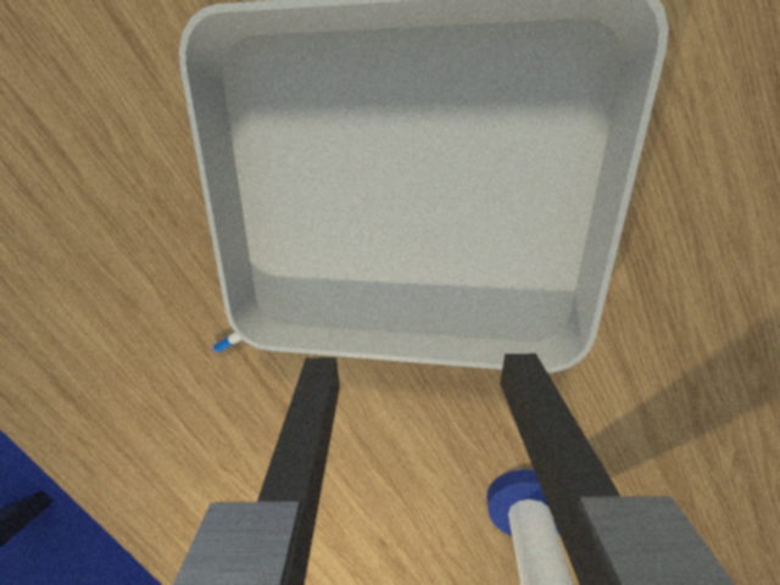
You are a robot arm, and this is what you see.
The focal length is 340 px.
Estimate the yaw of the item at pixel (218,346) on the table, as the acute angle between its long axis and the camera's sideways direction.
About 31°
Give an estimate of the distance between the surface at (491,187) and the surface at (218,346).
About 32.1 centimeters
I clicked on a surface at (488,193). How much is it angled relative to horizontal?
About 0°
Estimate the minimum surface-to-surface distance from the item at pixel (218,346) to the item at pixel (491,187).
About 2.7 centimeters
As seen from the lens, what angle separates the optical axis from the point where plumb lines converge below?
About 23°
